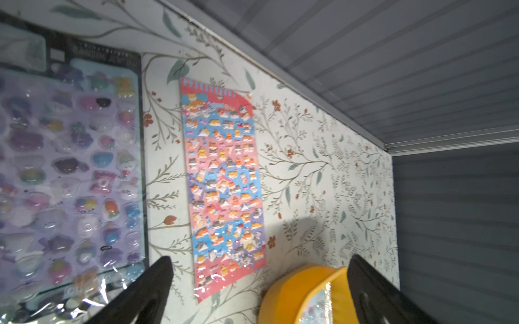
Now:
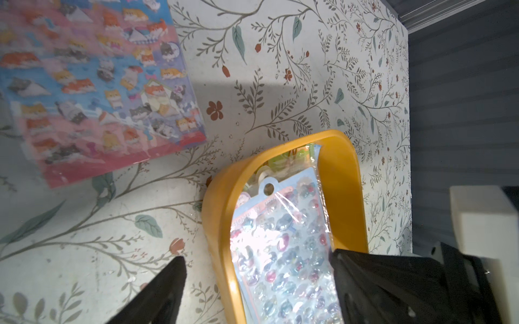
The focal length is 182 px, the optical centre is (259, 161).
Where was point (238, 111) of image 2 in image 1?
[283, 240]
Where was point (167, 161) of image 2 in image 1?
[245, 280]
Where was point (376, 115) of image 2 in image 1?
[369, 225]
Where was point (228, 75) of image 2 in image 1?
[280, 218]
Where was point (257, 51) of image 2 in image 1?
[296, 198]
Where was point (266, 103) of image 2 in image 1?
[298, 232]
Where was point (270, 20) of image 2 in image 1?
[305, 177]
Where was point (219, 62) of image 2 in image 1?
[277, 211]
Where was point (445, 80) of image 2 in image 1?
[421, 198]
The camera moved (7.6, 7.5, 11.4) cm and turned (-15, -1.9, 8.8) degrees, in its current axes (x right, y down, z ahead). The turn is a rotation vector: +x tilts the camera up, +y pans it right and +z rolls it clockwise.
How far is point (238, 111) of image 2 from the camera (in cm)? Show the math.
In image 1: (283, 240)
Lens distortion: small, but non-square pixels can throw off triangulation
Depth ~ 17.5 cm
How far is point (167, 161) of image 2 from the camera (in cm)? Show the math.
In image 1: (245, 280)
Lens distortion: small, but non-square pixels can throw off triangulation
Depth ~ 13.8 cm
